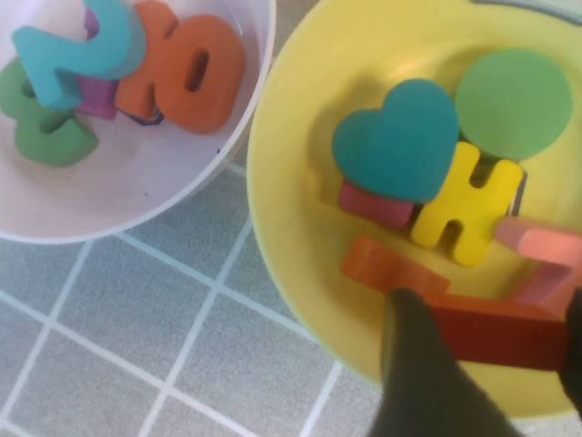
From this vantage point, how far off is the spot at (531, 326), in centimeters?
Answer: 12 centimetres
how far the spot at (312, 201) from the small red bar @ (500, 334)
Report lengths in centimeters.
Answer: 8 centimetres
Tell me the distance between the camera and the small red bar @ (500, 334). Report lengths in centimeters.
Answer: 12 centimetres
